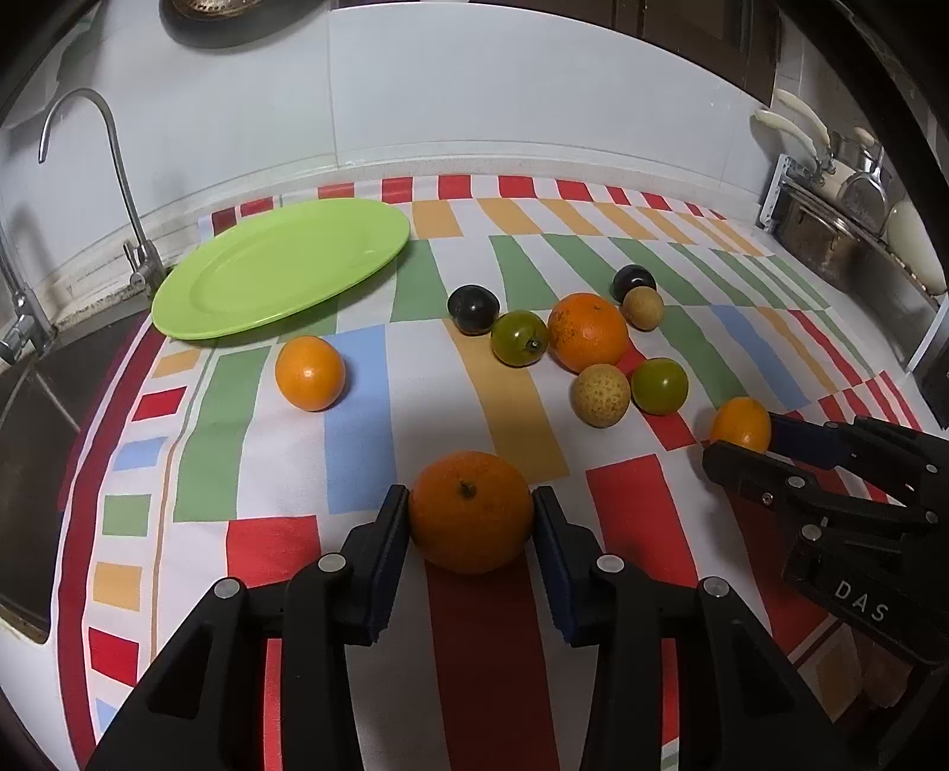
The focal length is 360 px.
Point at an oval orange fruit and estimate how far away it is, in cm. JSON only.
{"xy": [469, 502], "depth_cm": 9.7}
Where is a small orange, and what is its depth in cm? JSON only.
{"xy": [311, 370], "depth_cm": 14.4}
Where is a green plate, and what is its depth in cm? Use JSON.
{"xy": [284, 261], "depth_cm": 25.0}
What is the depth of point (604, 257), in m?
0.273
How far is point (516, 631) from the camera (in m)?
0.102
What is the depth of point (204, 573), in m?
0.103
